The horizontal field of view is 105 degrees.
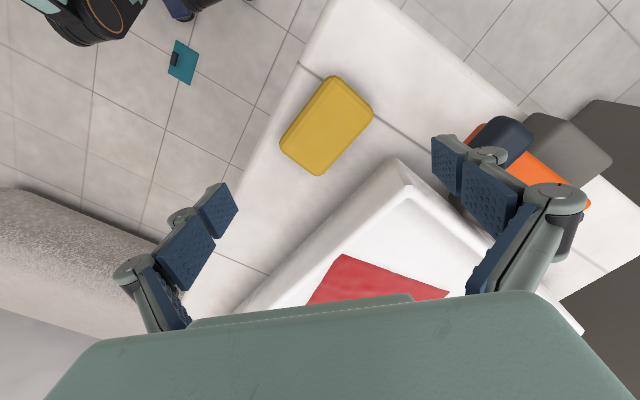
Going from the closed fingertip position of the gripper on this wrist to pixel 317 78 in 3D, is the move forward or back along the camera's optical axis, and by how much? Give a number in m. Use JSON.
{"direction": "forward", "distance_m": 0.091}

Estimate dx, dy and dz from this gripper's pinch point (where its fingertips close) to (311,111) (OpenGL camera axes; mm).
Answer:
(-13, 74, -83)

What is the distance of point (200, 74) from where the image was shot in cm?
97.4

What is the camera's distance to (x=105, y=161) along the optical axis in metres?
1.18

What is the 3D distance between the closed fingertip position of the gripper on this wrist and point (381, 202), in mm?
103

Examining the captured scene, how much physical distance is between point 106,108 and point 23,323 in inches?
49.43

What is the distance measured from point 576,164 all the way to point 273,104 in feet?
3.16

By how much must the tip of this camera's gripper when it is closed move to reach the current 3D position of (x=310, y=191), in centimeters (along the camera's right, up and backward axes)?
(-1.7, -0.4, -16.1)

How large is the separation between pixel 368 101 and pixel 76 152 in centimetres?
149.8

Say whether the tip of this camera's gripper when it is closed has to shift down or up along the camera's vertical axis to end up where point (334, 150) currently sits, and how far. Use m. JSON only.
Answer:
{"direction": "up", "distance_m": 0.038}

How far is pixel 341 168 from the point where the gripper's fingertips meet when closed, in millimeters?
146

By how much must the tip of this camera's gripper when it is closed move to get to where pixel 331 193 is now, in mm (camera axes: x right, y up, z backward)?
(11, -7, -162)

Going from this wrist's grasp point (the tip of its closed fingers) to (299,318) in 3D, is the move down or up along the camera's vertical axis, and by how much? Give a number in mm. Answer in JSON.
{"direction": "down", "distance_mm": 39}

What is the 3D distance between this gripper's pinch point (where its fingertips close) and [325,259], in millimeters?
144

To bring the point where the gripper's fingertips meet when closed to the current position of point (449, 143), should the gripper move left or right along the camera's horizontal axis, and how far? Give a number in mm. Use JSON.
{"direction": "right", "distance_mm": 68}

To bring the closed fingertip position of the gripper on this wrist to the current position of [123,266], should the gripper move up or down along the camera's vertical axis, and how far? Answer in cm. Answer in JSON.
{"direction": "down", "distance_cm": 4.5}

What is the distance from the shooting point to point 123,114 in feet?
3.50

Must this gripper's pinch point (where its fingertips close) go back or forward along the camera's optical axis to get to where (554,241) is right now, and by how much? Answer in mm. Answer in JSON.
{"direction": "back", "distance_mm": 92}

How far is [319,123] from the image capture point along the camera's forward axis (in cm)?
25.7

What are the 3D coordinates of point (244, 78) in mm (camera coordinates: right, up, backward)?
(-297, 477, -975)
